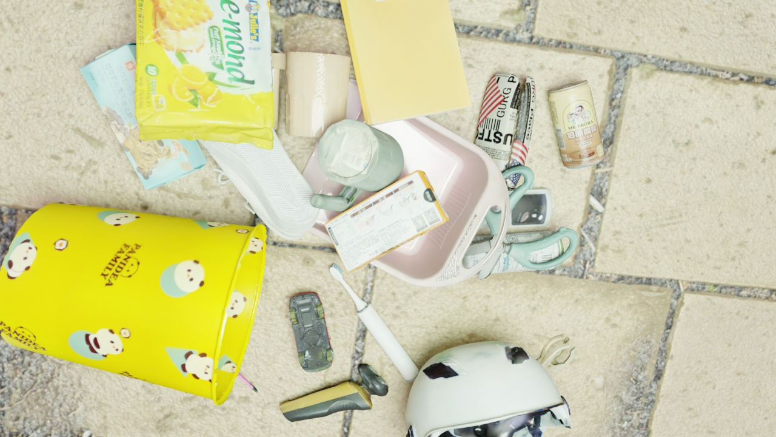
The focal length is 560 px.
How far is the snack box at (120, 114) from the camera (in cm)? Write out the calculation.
Endpoints: (108, 50), (178, 178)
Physical size: about 18.9 cm
Apparent size = sqrt((178 - 108)^2 + (178 - 50)^2) = 146 px
Distance = focal length * physical size / apparent size = 560 * 18.9 / 146 = 72.5 cm
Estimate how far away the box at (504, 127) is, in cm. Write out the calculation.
Endpoints: (514, 74), (498, 167)
Physical size: about 13.4 cm
Apparent size = sqrt((514 - 498)^2 + (167 - 74)^2) = 94 px
Distance = focal length * physical size / apparent size = 560 * 13.4 / 94 = 79.8 cm
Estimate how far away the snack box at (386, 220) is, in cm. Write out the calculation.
Endpoints: (335, 247), (435, 194)
Physical size: about 14.9 cm
Apparent size = sqrt((435 - 335)^2 + (247 - 194)^2) = 113 px
Distance = focal length * physical size / apparent size = 560 * 14.9 / 113 = 73.8 cm
